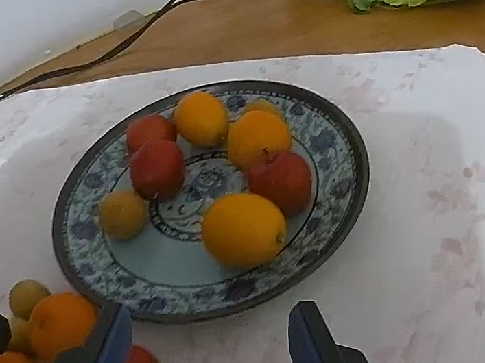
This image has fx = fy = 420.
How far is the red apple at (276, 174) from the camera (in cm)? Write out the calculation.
Physical size ≈ 3.1 cm
Opposite edges: (256, 160), (310, 198)
Size in the image = √((310 - 256)² + (198 - 160)²) = 66 px
Depth = focal length × physical size / size in the image = 420 × 3.1 / 66 = 19.7 cm
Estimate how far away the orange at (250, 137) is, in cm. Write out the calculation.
Physical size ≈ 3.3 cm
Opposite edges: (227, 149), (284, 122)
Size in the image = √((284 - 227)² + (149 - 122)²) = 63 px
Depth = focal length × physical size / size in the image = 420 × 3.3 / 63 = 22.0 cm
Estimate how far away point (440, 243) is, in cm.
17.4
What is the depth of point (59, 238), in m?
0.221
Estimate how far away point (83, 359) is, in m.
0.090
